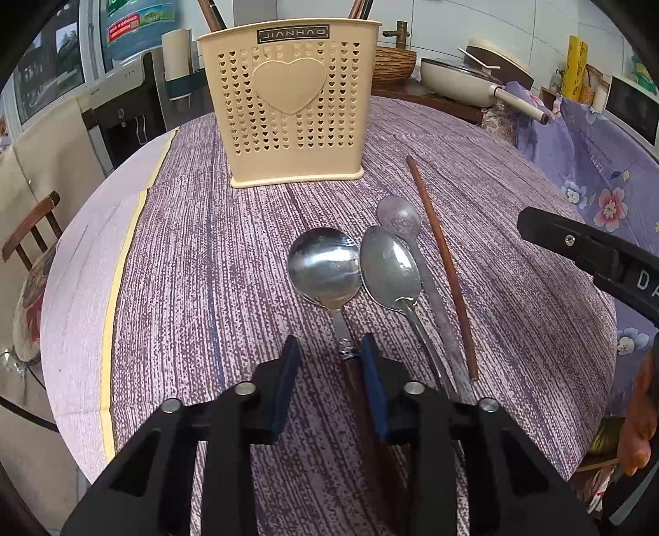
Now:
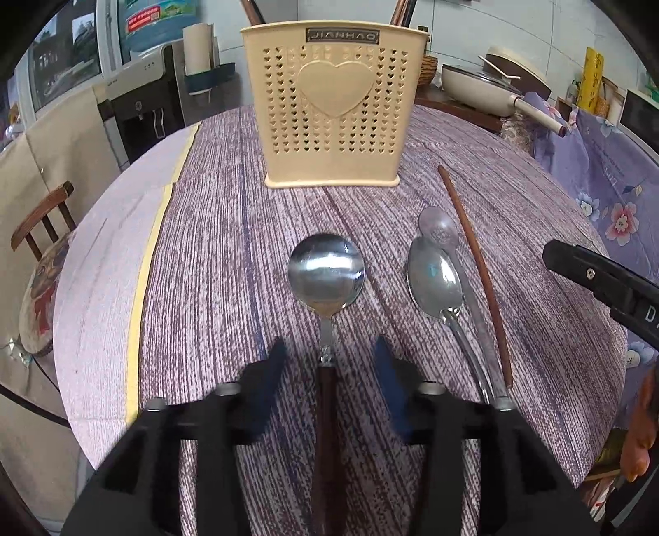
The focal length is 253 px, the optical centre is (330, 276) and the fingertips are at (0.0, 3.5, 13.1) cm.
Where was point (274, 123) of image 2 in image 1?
[234, 125]
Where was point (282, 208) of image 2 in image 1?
[244, 207]
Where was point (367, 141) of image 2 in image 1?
[325, 135]
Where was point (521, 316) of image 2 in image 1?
[490, 304]
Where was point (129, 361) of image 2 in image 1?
[103, 358]
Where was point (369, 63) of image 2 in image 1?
[320, 58]
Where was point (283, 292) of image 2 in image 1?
[238, 286]
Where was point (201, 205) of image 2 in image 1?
[171, 209]
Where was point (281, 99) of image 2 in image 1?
[238, 101]
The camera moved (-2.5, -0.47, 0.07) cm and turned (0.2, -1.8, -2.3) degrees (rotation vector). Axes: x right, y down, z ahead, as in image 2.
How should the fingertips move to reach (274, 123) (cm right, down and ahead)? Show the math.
Match in image 1: (234, 125)
Lens distortion: too large to triangulate
Depth ≈ 17.8 cm
Right of the camera ≈ -4.6 cm
Down from the camera ≈ -12.6 cm
Offset = (right, down, depth) − fingertips = (-4.6, -12.6, 17.8) − (0.0, 3.5, 13.1) = (-4.6, -16.1, 4.7) cm
Between the fingers? no
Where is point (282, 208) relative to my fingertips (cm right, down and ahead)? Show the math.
Match in image 1: (244, 207)
Lens distortion: too large to triangulate
Depth ≈ 20.6 cm
Right of the camera ≈ -4.0 cm
Down from the camera ≈ -5.8 cm
Offset = (right, down, depth) − fingertips = (-4.0, -5.8, 20.6) − (0.0, 3.5, 13.1) = (-4.0, -9.3, 7.5) cm
Between the fingers? no
